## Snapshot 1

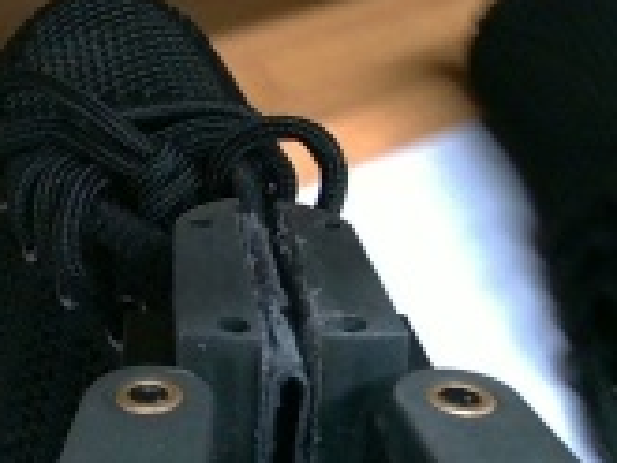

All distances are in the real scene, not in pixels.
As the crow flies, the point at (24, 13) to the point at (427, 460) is 301 mm.
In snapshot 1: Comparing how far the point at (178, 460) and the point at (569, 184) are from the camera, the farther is the point at (569, 184).
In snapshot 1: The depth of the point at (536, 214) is 343 mm.
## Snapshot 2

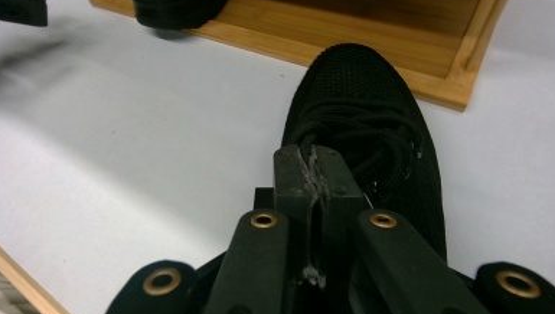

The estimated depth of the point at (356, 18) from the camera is 313 mm.
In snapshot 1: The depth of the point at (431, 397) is 76 mm.
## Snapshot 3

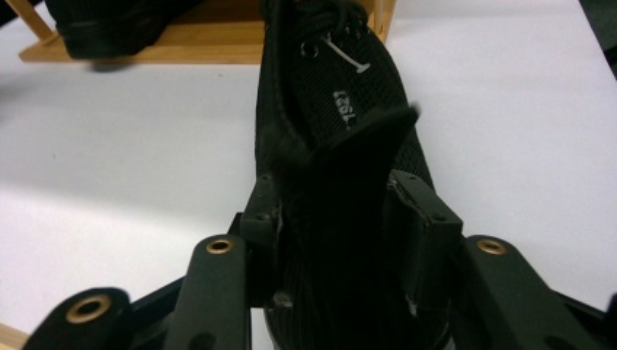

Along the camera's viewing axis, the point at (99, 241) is 205 mm out.
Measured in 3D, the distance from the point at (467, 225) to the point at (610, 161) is 94 mm.
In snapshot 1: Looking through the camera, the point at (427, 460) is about 68 mm away.
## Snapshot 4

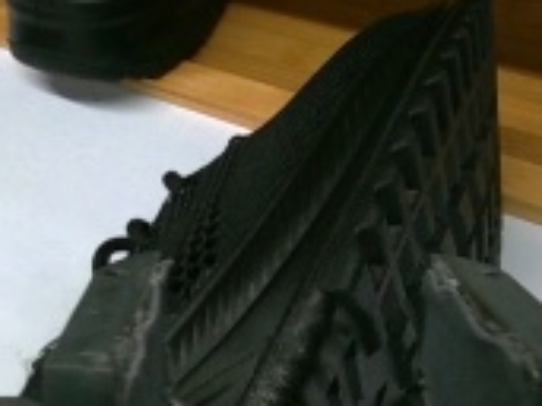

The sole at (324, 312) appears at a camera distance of 123 mm.
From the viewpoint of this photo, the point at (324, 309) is 123 mm away.
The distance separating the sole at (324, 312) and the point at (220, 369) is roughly 22 mm.
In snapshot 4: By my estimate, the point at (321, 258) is 135 mm from the camera.
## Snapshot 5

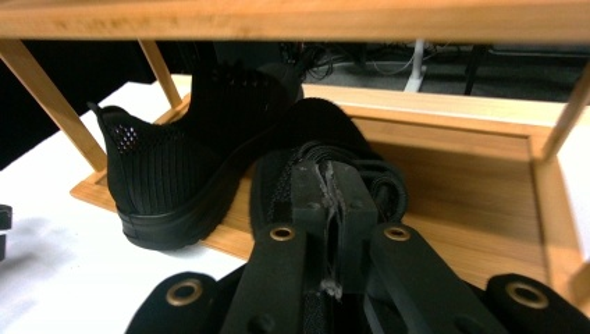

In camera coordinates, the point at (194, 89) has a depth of 253 mm.
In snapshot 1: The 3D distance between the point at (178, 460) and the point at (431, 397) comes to 25 mm.
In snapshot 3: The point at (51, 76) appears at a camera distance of 374 mm.
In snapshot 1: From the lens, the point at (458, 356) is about 291 mm away.
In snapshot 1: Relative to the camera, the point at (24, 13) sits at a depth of 319 mm.
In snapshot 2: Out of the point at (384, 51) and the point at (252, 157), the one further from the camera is the point at (384, 51).
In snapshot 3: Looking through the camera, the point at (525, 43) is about 261 mm away.
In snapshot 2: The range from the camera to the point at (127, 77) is 320 mm.
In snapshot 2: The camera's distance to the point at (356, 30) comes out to 302 mm.
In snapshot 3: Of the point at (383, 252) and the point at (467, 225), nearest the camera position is the point at (383, 252).
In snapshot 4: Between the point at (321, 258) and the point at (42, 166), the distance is 194 mm.
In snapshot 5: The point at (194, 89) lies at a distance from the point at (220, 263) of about 147 mm.
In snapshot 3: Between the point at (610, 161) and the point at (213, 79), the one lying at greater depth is the point at (213, 79).
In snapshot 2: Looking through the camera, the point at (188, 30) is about 344 mm away.
